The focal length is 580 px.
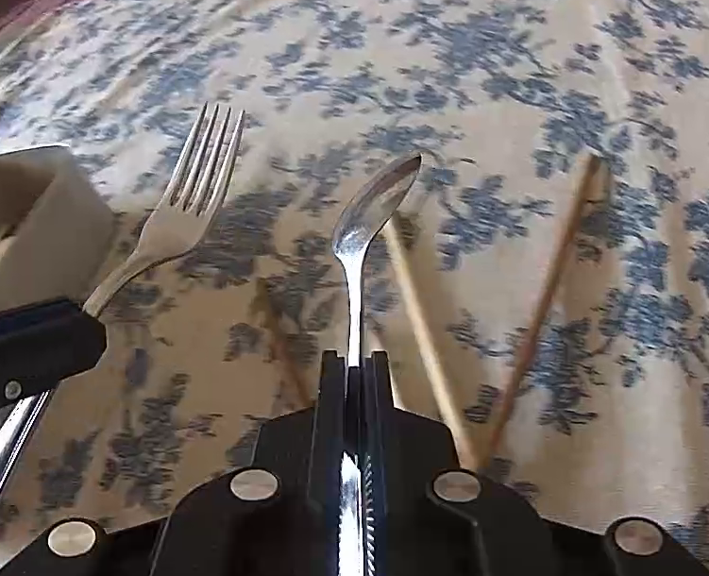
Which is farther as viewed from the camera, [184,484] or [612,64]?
[612,64]

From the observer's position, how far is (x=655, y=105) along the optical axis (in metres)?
0.260

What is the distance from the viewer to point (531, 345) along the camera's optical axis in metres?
0.201

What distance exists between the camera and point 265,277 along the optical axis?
25.8cm

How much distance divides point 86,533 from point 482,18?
0.380 metres

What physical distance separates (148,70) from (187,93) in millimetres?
84

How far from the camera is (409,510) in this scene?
8.0 centimetres

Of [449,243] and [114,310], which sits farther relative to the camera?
[114,310]

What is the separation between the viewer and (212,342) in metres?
0.242

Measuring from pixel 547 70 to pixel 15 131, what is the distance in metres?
0.461

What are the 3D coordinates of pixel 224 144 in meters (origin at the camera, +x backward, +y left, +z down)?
(-0.335, 0.078, -0.085)

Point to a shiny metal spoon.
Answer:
(369,206)

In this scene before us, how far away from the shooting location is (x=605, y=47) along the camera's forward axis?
0.991 feet

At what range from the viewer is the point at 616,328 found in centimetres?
19.5

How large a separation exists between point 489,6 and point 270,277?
0.257m

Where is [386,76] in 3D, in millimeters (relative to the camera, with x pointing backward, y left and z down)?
(-333, -19, -126)

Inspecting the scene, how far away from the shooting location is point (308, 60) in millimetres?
377

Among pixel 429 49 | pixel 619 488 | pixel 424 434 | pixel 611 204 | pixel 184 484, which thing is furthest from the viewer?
pixel 429 49
